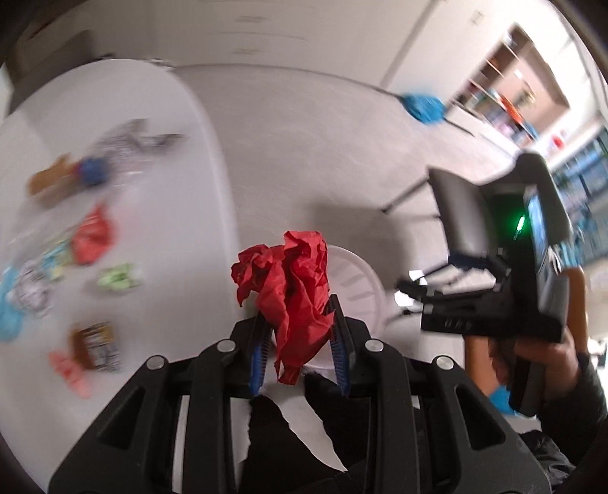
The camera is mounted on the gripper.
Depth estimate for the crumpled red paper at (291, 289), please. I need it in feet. ~0.3 feet.
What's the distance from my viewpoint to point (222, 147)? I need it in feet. ~3.7 feet.
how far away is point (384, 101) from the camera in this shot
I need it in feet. ~5.5 feet.
